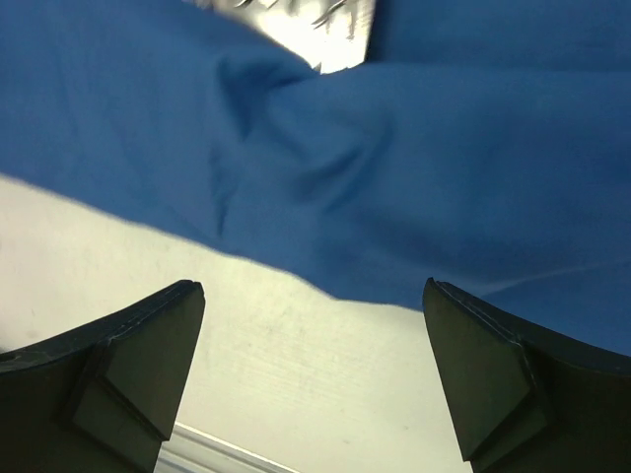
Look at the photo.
Looking at this photo, what's the depth of the spot at pixel (216,104), in cm? around 21.0 centimeters
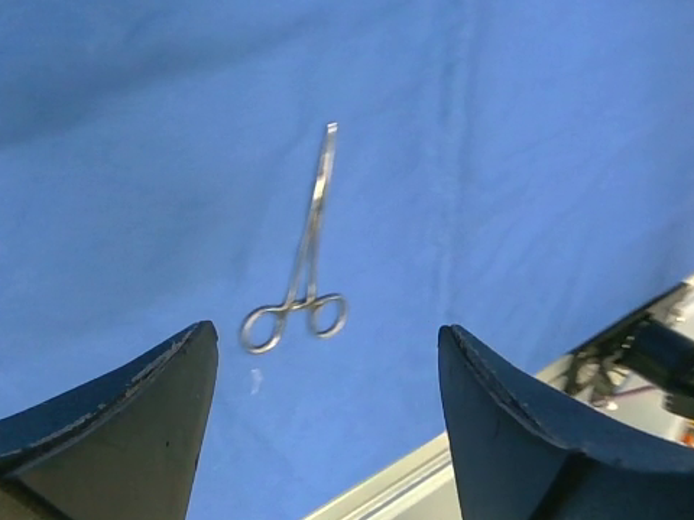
Looking at this photo, what's the depth of the spot at pixel (434,107), in cm? around 30.0 centimeters
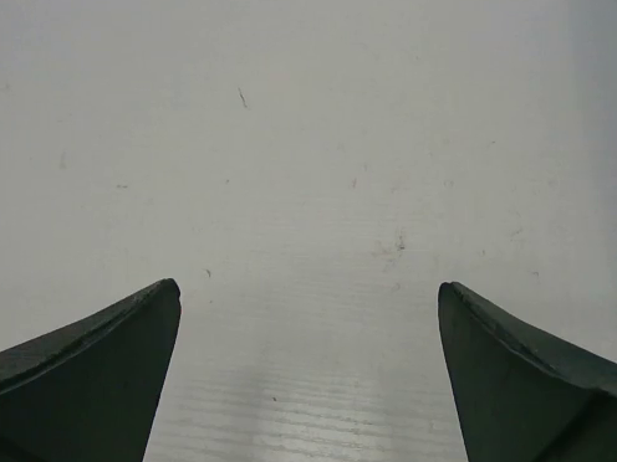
Looking at this photo, what's the depth of the spot at pixel (419,54), in cm? around 30.6 centimeters
